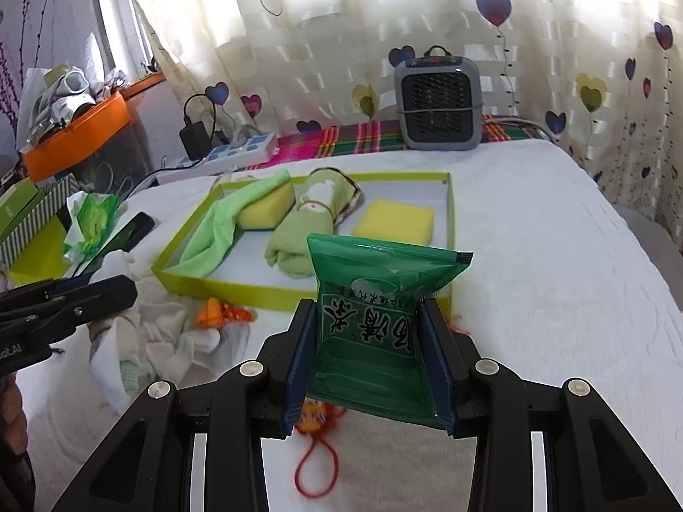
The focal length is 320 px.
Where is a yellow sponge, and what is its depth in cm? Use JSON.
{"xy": [388, 220], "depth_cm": 25.8}
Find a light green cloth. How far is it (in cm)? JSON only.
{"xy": [288, 253], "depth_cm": 25.0}
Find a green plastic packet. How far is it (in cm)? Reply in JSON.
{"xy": [368, 367], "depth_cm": 10.9}
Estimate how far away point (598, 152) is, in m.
0.512
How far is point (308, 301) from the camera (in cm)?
11.2
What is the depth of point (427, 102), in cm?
39.4
